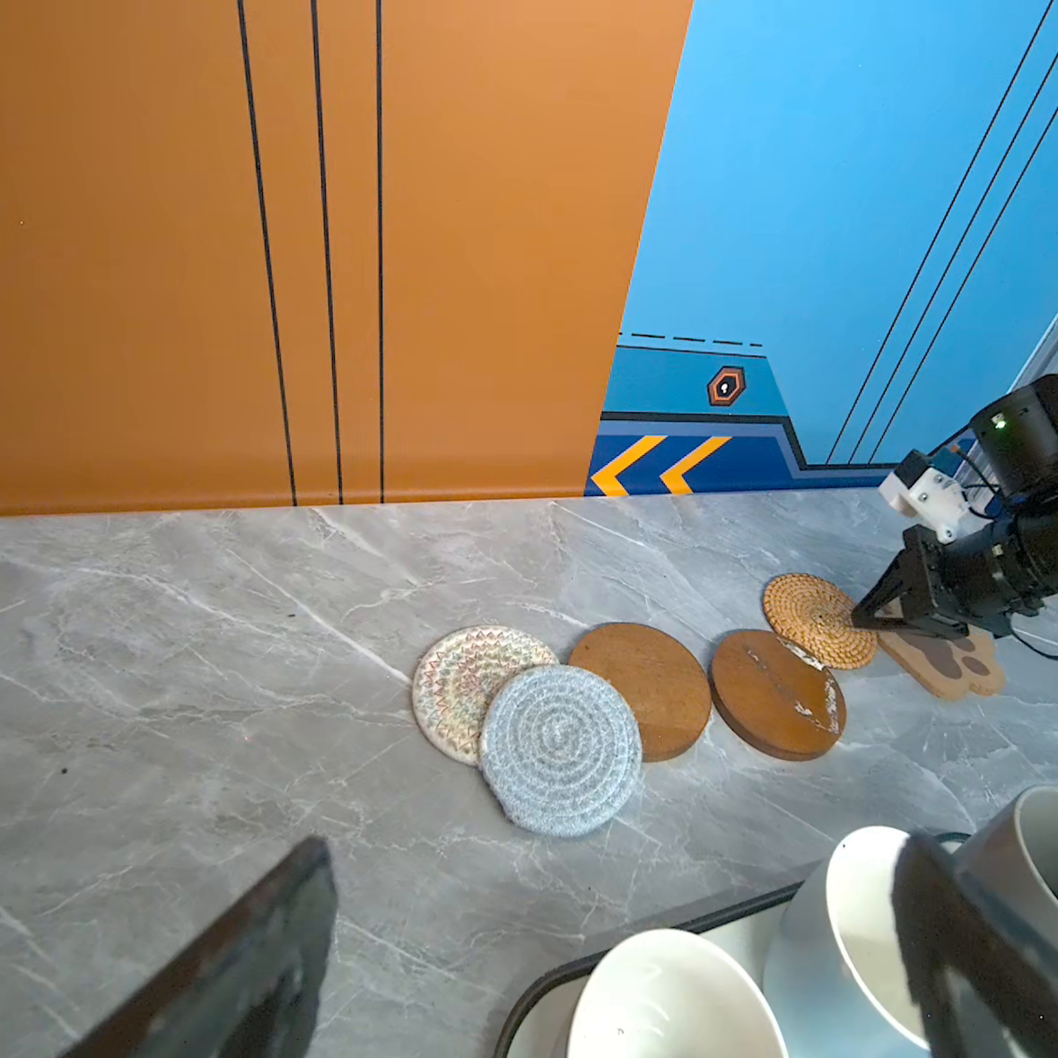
Question: Can you estimate how far the cream woven round @ (x=473, y=660) is from the wooden disc @ (x=634, y=656)?
Answer: 12.1 cm

Question: How wide should I open the fingers to get around the grey-blue woven coaster @ (x=563, y=753)?
Answer: 10.3 cm

Question: Which is closer to the camera if you compare the wooden disc @ (x=634, y=656) and the grey-blue woven coaster @ (x=563, y=753)?
Answer: The grey-blue woven coaster

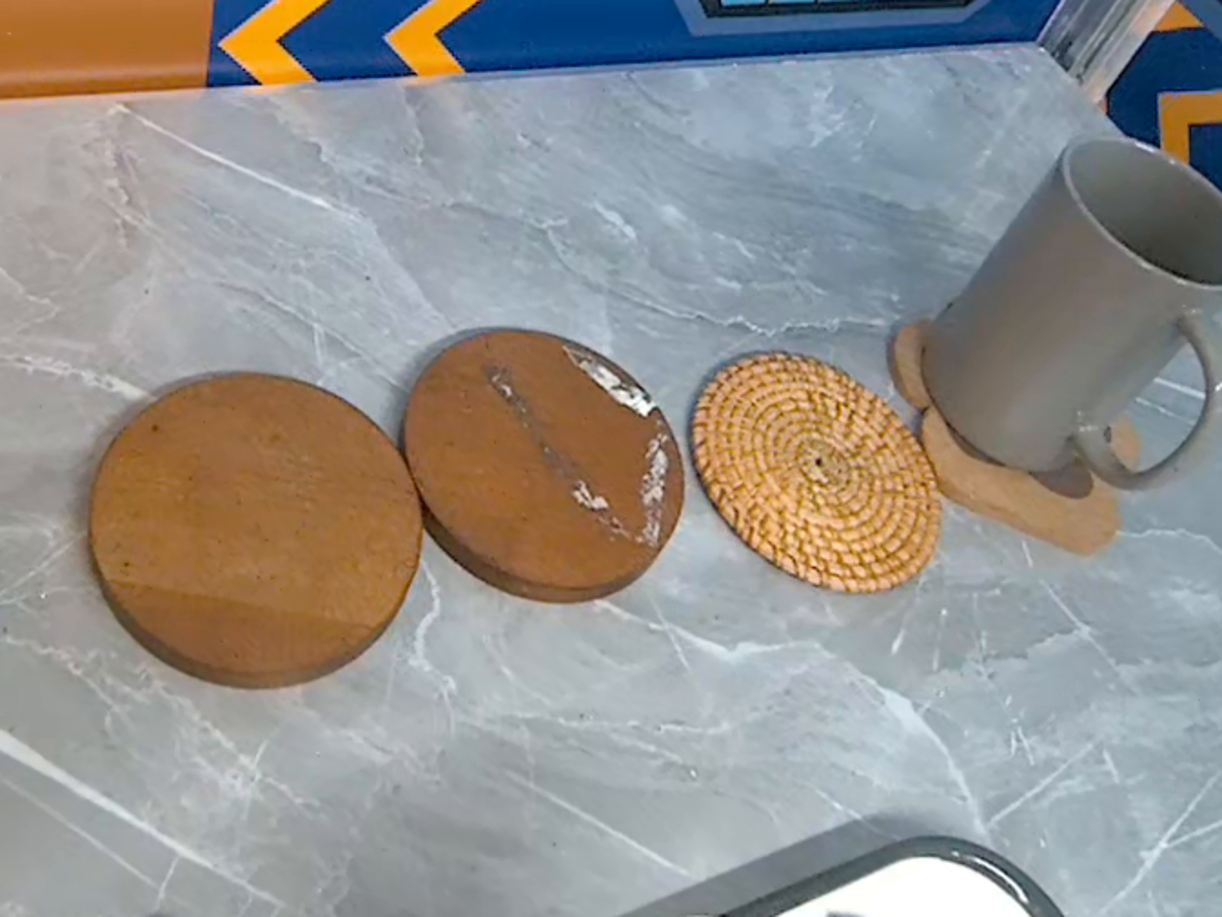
Question: Can you estimate how far the tan rattan coaster @ (x=808, y=463) is from the handle @ (x=1195, y=327)?
Answer: 15.0 cm

Question: How wide should I open the fingers to get around the tan rattan coaster @ (x=808, y=463)?
Answer: 10.7 cm

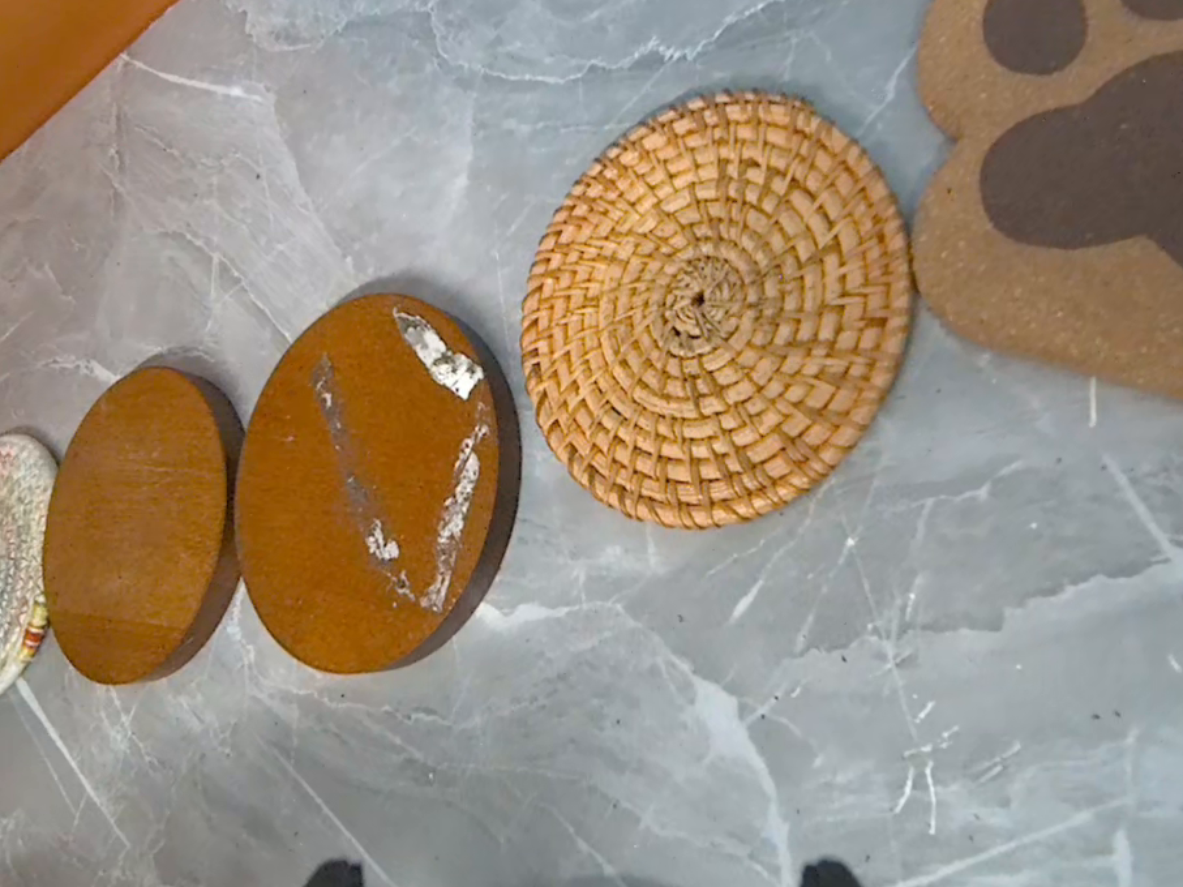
Question: Can you estimate how far the scuffed brown wooden disc @ (x=141, y=569) is from the rattan coaster @ (x=715, y=324)?
Answer: 22.5 cm

Question: How wide should I open the fingers to get around the rattan coaster @ (x=715, y=324)?
Answer: 10.5 cm

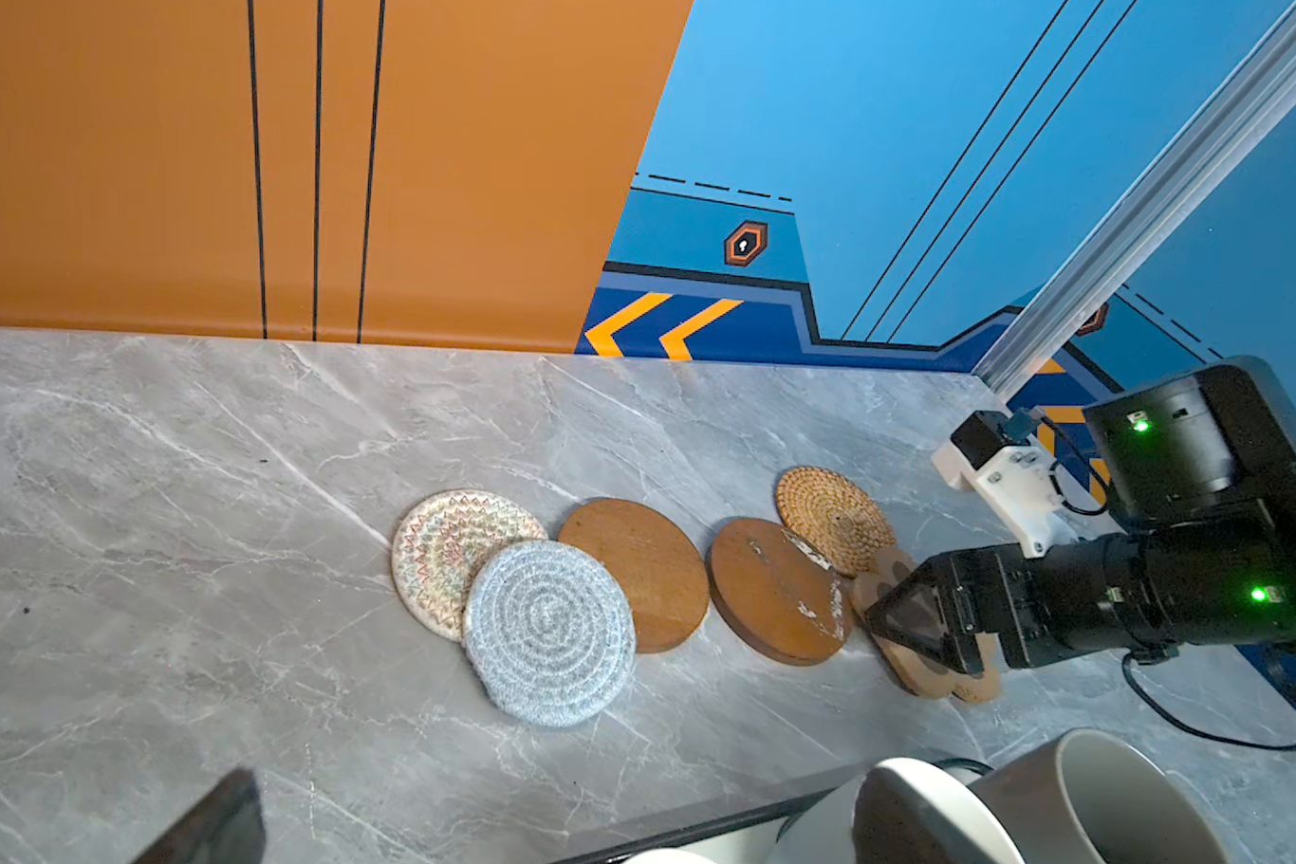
Question: Can you estimate how far the cream woven round @ (x=460, y=523) is from the wooden disc @ (x=618, y=531)?
Answer: 11.0 cm

